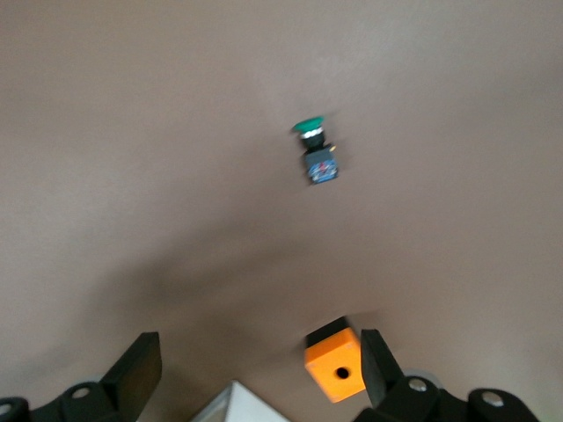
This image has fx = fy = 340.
- what's the real distance the surface at column 509, row 15 to the surface at column 353, row 217
(in cm) Round it. Return JSON.
- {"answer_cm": 30}
- What is the true 3D distance from the surface at column 477, row 283 to the surface at column 262, row 94 (cm)? Round it. Return JSON.
- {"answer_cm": 40}
- Depth reading at the surface at column 415, row 53 (cm)? Round it. Return JSON.
- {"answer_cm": 41}
- What's the depth to the surface at column 262, row 94 (cm)? Round it. Return JSON.
- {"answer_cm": 43}
- What's the camera depth reading for the surface at column 353, row 217 (cm)? Round it. Return JSON.
- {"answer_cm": 47}
